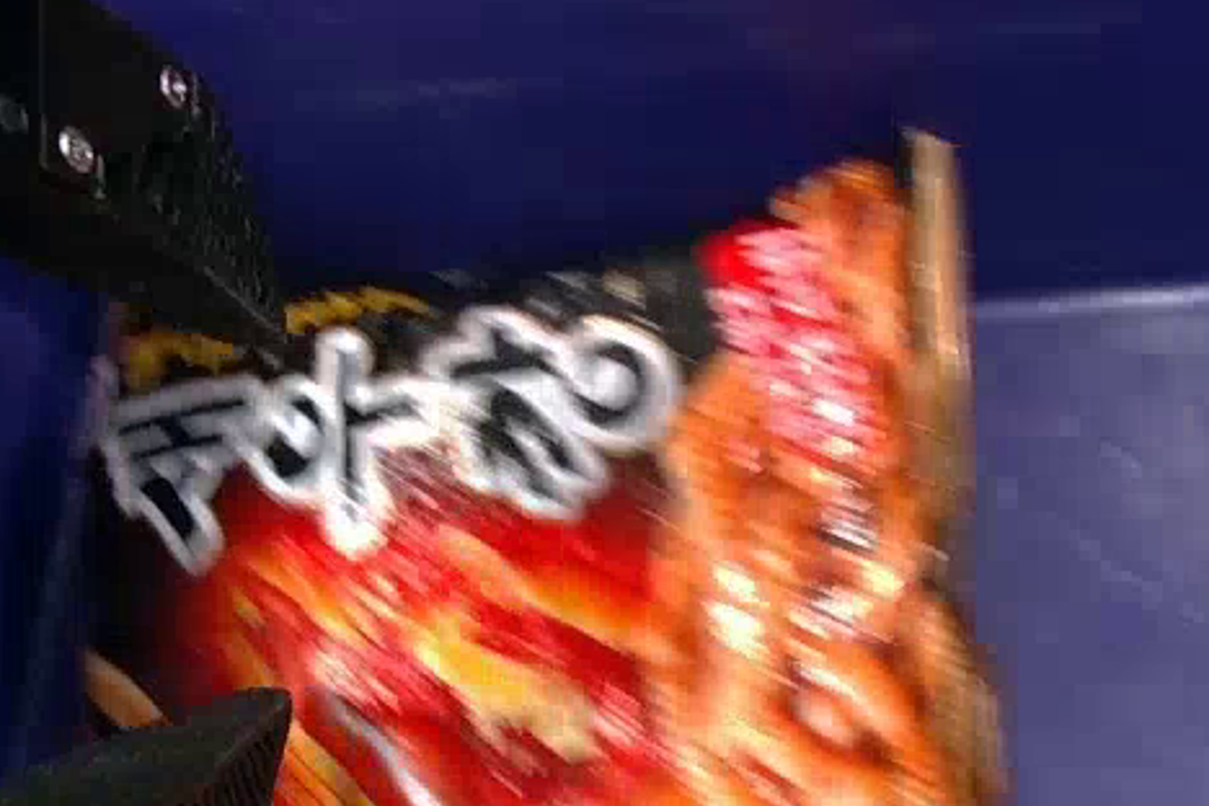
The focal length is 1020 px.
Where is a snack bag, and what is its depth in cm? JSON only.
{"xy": [574, 546], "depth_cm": 21.3}
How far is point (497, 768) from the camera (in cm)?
21.2
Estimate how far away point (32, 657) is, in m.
0.262
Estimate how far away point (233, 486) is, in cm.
23.3
